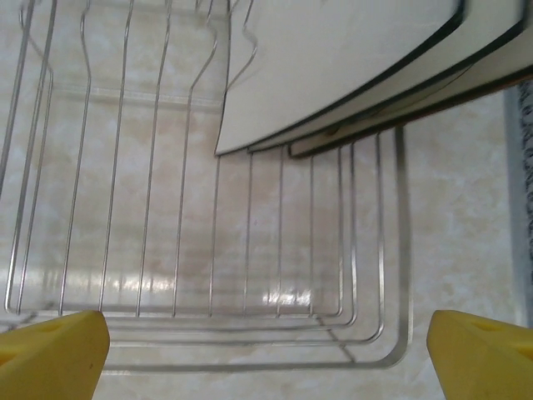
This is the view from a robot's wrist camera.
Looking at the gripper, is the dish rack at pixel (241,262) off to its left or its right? Left!
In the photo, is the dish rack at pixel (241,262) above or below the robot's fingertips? In the photo, the dish rack at pixel (241,262) is above the robot's fingertips.
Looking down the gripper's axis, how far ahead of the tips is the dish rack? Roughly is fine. Around 19 cm to go.
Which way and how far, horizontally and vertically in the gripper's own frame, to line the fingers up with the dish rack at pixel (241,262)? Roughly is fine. Move the gripper 2 cm left and 12 cm down.
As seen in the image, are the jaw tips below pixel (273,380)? No.
